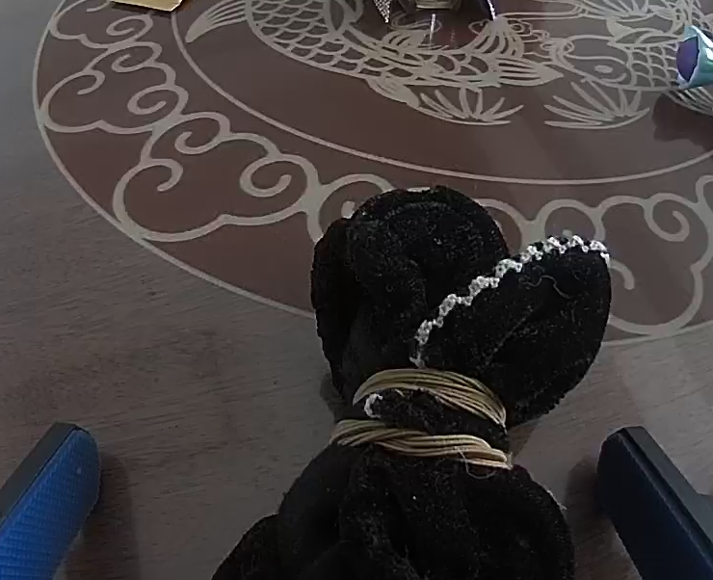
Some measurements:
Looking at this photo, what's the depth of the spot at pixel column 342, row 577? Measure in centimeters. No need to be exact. About 7 cm.
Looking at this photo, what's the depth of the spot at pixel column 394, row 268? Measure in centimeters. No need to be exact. About 10 cm.
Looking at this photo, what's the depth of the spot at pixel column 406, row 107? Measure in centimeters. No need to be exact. About 18 cm.
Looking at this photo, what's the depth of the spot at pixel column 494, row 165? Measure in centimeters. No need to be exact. About 16 cm.
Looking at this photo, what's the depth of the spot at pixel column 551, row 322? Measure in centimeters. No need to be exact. About 10 cm.
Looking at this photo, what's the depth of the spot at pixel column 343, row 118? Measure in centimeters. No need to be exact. About 17 cm.
